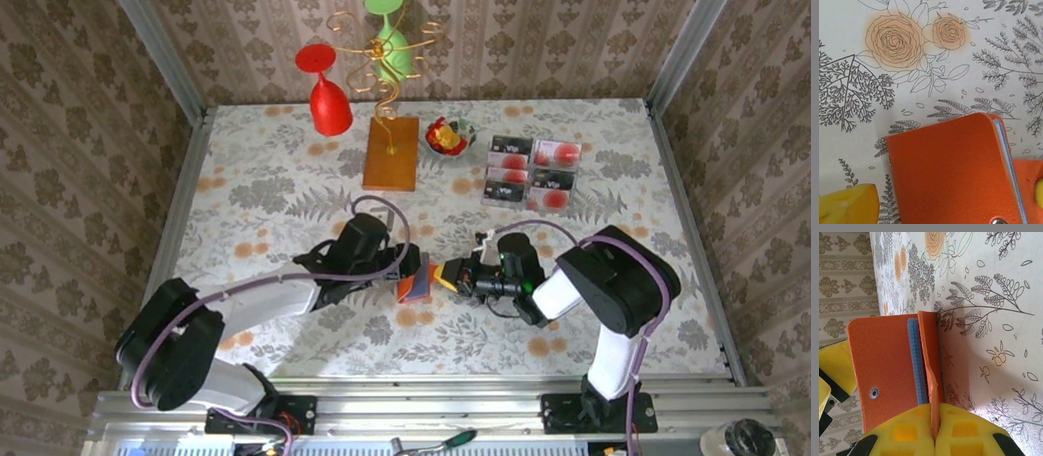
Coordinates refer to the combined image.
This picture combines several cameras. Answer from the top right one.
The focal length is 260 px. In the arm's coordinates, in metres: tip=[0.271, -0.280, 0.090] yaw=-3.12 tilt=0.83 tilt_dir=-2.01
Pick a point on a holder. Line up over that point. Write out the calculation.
Holder: pixel (955, 186)
Spot straight below the gripper: (930, 189)
Error right in the picture: about 0.009 m
Error up in the picture: about 0.002 m
Picture right, in the arm's axes = (cos(yaw), sin(yaw)) = (cos(-3.12), sin(-3.12)) = (-1.000, -0.022)
Picture up, in the arm's axes = (-sin(yaw), cos(yaw)) = (0.022, -1.000)
Move = error right * picture right + error up * picture up = 0.009 * (-1.000, -0.022) + 0.002 * (0.022, -1.000) = (-0.009, -0.002) m
New position = tip + move = (0.271, -0.280) + (-0.009, -0.002) = (0.262, -0.282) m
Distance to move = sqrt((-0.009)^2 + (-0.002)^2) = 0.009 m
Lined up to begin with (within 0.02 m)? 0.009 < 0.02, so yes
